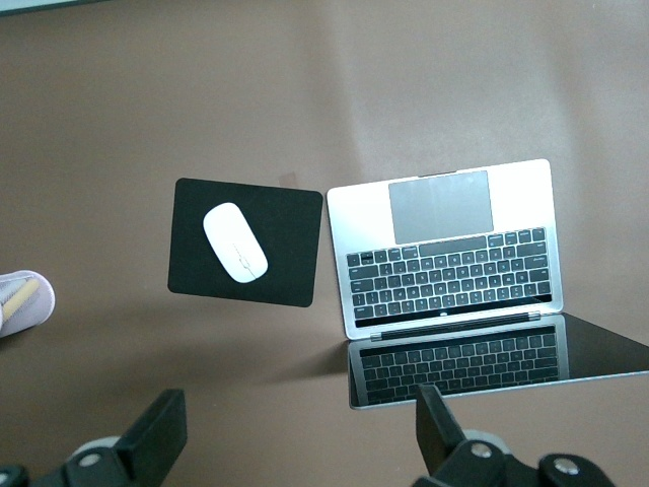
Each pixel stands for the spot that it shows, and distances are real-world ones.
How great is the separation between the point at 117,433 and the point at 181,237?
30.4 cm

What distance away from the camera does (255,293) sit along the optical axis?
549mm

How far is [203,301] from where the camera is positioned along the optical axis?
55.3cm

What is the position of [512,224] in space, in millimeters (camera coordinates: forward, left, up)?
(529, -250, 31)

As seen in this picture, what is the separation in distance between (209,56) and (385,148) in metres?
0.271

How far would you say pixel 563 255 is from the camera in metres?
0.534

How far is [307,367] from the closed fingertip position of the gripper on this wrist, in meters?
0.405

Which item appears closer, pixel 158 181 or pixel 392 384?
pixel 392 384

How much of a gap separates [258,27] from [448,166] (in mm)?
319

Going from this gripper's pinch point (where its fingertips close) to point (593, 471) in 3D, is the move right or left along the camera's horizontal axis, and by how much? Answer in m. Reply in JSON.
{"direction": "right", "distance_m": 0.074}

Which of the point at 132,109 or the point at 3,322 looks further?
the point at 132,109

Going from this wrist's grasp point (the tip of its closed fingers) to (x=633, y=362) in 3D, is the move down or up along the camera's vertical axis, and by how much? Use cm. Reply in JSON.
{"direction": "down", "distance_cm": 4.6}

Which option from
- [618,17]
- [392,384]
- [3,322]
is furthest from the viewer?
[618,17]

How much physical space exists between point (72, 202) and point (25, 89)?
0.167m

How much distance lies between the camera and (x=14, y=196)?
21.71 inches

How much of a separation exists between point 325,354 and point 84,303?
35.1 centimetres

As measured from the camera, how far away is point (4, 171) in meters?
0.550

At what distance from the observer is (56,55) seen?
21.16 inches

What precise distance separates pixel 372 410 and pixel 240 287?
255 mm

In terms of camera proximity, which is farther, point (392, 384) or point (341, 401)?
point (341, 401)

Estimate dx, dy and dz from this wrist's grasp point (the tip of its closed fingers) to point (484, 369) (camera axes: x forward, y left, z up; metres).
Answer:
(0.248, -0.176, -0.066)

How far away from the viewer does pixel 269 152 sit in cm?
53.7

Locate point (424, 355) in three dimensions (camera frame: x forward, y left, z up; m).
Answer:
(0.466, -0.115, -0.128)

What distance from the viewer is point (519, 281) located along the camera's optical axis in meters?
0.533

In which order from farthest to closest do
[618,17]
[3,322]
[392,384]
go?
[618,17] > [3,322] > [392,384]

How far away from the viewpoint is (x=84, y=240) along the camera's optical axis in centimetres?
55.2

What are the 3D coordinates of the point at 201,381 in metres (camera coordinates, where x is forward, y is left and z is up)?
(0.560, 0.181, -0.192)
